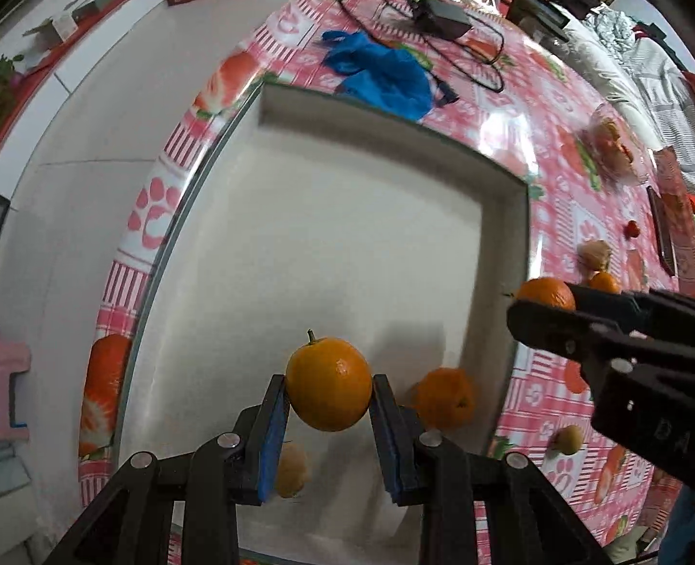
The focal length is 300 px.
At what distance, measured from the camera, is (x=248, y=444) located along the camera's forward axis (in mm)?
70

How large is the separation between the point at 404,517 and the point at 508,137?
33.8 centimetres

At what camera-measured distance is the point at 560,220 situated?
22.9 centimetres

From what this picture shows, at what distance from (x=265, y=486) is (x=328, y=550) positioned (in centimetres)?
13.7

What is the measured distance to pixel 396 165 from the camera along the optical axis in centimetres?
20.4

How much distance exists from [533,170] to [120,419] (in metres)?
0.377

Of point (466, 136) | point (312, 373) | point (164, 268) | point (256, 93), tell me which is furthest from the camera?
point (466, 136)

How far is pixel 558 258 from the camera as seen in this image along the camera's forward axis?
0.218 metres

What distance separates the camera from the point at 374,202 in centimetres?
19.4

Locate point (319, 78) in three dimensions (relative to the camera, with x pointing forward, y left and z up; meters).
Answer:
(0.217, 0.022, 0.182)

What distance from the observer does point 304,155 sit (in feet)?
0.638

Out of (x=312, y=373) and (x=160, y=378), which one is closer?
(x=312, y=373)

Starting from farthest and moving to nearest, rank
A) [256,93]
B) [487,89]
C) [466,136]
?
[487,89], [466,136], [256,93]

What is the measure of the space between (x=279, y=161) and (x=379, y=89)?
0.364 ft

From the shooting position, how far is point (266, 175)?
0.614 feet

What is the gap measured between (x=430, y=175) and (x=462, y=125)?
80 mm

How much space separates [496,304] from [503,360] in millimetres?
43

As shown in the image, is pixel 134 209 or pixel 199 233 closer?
pixel 134 209

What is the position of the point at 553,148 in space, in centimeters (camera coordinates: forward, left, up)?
(25.2, -23.4, 15.8)

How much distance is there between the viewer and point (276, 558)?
111 millimetres

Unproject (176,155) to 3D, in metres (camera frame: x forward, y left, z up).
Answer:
(0.158, 0.109, 0.086)

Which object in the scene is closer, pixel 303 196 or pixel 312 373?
pixel 312 373

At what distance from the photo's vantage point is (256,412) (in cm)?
8.9
